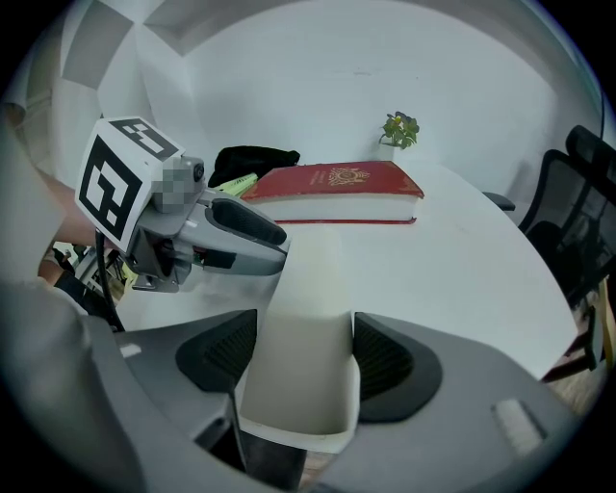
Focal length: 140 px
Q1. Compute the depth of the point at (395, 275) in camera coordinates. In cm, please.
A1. 13.7

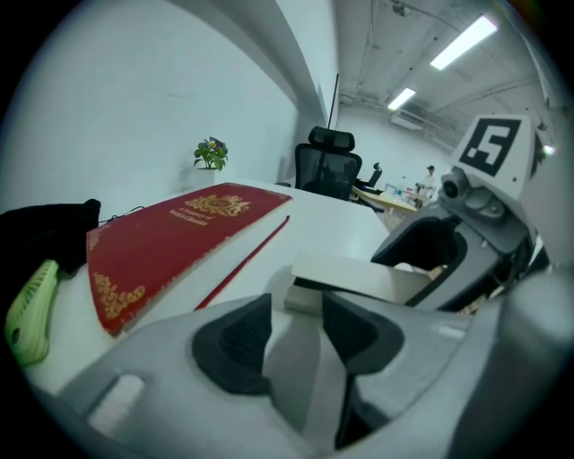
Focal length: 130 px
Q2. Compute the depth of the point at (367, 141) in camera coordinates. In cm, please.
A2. 315.6

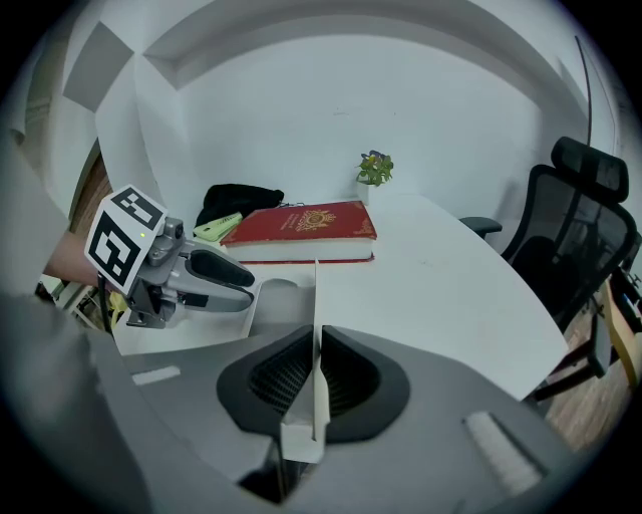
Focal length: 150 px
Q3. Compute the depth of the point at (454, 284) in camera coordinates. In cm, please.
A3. 17.5

